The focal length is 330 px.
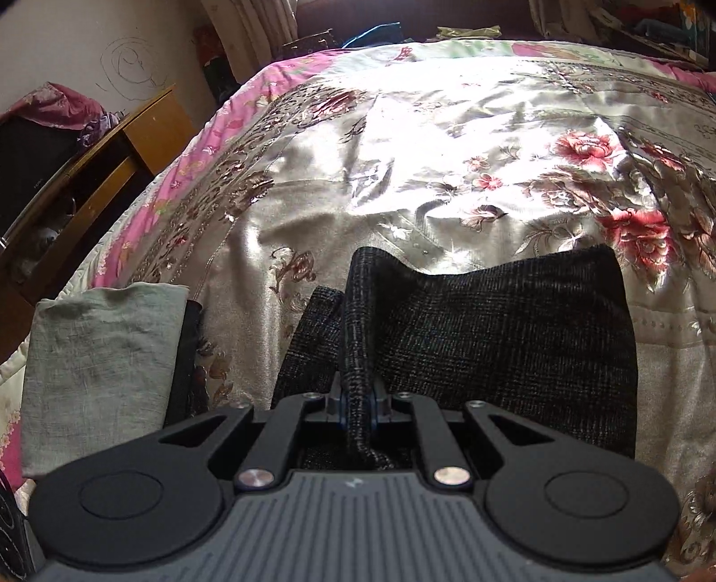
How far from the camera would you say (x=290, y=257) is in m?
0.327

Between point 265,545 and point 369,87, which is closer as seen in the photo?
point 265,545

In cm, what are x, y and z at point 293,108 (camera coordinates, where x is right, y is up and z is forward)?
(-13.0, 42.3, 63.9)

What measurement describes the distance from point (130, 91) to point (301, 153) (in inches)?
66.22

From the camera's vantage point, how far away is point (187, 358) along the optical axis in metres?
0.281

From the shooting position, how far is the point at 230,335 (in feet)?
0.944

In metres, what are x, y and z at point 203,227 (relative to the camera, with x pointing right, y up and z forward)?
(-0.206, 0.101, 0.421)

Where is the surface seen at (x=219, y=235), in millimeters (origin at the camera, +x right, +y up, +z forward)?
(-168, 83, 395)

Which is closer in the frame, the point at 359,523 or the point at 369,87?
the point at 359,523

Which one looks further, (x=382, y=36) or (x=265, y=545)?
(x=382, y=36)

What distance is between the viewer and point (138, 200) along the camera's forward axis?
669mm

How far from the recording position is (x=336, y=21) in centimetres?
146.8

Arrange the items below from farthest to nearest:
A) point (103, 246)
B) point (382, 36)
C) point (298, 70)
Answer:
point (382, 36)
point (298, 70)
point (103, 246)

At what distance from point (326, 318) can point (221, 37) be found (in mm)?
2295

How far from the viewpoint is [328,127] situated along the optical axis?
0.511 metres

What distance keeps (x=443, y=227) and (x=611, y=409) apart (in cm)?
22.7

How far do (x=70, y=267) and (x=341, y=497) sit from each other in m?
1.150

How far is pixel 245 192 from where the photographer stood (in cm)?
44.3

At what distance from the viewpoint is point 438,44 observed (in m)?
0.755

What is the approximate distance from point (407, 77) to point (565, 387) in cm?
70.1

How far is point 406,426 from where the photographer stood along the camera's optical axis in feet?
0.303

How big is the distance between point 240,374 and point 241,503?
0.743 ft

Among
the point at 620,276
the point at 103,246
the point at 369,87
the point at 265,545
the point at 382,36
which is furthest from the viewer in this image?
the point at 382,36
